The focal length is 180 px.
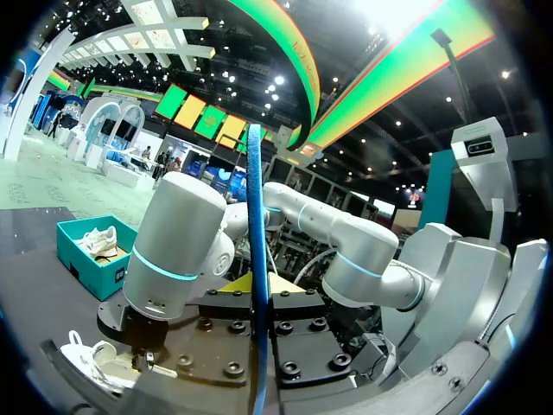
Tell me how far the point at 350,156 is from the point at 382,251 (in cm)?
732.1

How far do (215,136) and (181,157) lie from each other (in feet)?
5.12

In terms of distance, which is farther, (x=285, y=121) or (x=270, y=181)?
(x=285, y=121)

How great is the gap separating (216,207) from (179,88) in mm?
8024

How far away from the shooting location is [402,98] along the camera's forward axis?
124.46 inches

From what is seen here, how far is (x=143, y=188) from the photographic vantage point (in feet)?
15.55

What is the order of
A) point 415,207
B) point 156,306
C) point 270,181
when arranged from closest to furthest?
point 156,306 < point 270,181 < point 415,207

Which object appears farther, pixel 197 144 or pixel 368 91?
pixel 197 144

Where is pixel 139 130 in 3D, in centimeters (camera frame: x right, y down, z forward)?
(-465.9, -270.6, 486.6)

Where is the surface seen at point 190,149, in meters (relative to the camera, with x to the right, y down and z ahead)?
(-3.041, -2.202, 6.254)

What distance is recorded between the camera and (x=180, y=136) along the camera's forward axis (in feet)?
20.33

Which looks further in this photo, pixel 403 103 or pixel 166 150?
pixel 166 150

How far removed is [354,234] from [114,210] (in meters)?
3.91

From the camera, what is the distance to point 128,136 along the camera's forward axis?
14.692 feet

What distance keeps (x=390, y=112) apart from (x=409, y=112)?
0.64 metres

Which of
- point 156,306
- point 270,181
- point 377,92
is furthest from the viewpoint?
point 377,92

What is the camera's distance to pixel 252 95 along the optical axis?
5.71 m

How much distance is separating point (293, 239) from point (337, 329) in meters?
1.45

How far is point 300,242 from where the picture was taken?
8.057 ft

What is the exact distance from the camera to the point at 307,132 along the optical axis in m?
5.79

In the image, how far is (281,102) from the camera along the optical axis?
5.56 m

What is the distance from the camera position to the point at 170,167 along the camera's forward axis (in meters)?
6.04

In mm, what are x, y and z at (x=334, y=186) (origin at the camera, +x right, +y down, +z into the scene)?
(891, -288, 2423)
